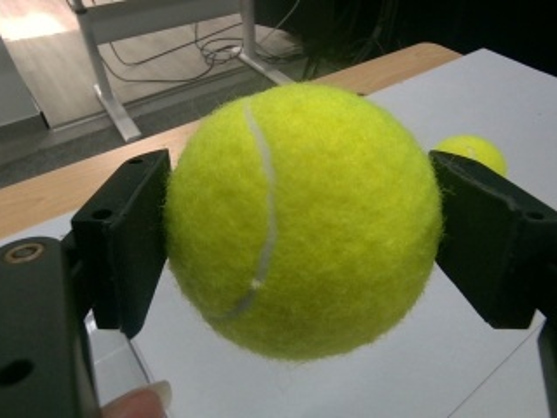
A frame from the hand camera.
Q: How far is the spot at 86,61 to the spot at 129,40?
[1] 0.32 m
[2] 0.67 m
A: 1
Q: How far is the spot at 289,267 to the spot at 157,33?
[1] 1.21 m
[2] 2.65 m
A: 2
Q: How far is the spot at 371,21 to the spot at 402,349?
[1] 3.85 m
[2] 0.81 m
[3] 1.77 m
A: 3
Q: How far back from the lens is the spot at 157,33?
[1] 0.88 m
[2] 0.54 m
[3] 1.44 m
[4] 2.36 m
A: 4
